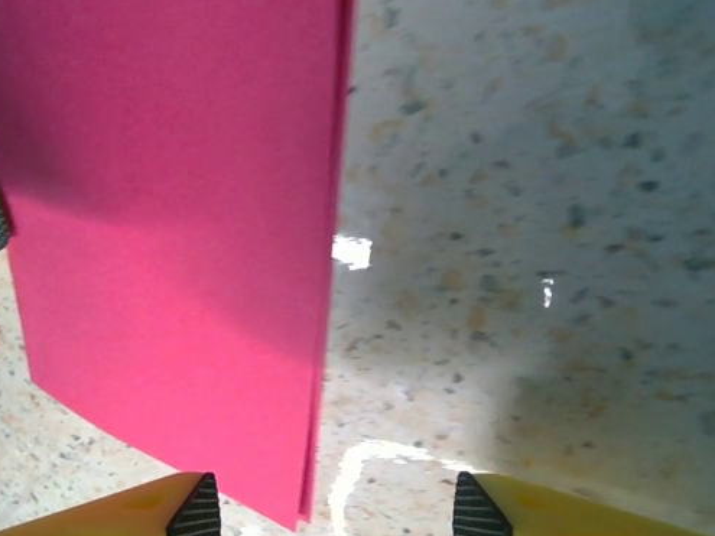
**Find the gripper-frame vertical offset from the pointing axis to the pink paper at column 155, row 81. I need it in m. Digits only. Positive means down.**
-0.061

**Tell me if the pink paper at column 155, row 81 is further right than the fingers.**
No

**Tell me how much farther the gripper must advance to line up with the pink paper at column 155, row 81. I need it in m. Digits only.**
0.035

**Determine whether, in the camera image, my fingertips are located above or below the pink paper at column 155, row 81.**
Below

